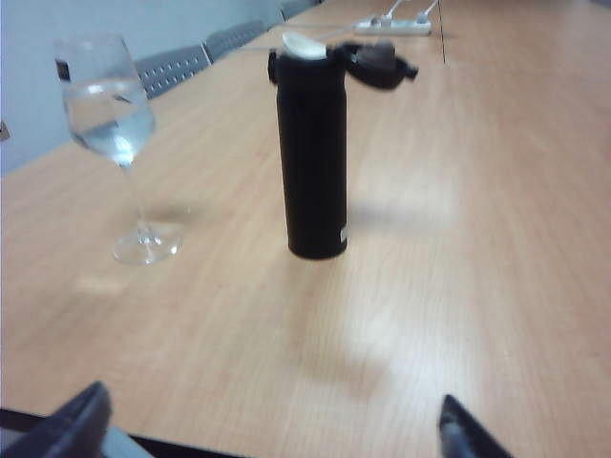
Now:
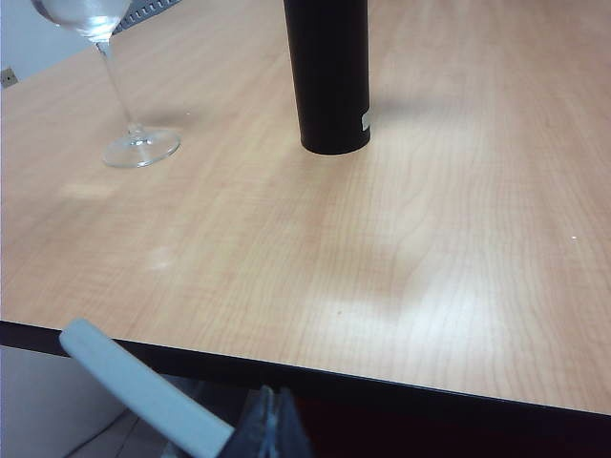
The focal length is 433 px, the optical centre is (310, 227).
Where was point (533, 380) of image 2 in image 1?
out of view
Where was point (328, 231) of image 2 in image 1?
[310, 337]
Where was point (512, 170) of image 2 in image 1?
[461, 285]
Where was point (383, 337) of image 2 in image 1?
[352, 440]
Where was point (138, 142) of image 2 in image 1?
[146, 240]
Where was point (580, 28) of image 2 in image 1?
[528, 144]
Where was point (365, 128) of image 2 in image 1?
[342, 240]
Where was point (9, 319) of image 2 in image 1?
[35, 412]
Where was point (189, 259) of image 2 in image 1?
[192, 359]
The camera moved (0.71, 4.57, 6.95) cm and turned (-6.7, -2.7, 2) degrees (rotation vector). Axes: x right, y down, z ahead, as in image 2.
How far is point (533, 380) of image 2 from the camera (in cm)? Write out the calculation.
Same point in image 1: out of view, so can't triangulate
Depth by eye ≈ 20.1 cm
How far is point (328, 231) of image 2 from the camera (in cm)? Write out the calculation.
Same point in image 1: (310, 337)
Lens distortion: small
With the camera's turn undone = (310, 337) rotated by (6.7, 2.7, -2) degrees = (333, 284)
Parallax in y = 284 - 231 = 53 px
Pixels from centre = 284 - 227 = 57 px
Depth = (focal length × move down - pixels from centre × move ahead) / parallax = (433 × 4.57 - 57 × 6.95) / 53 = (1978.81 - 396.15) / 53 = 1582.66 / 53 = 29.9 cm
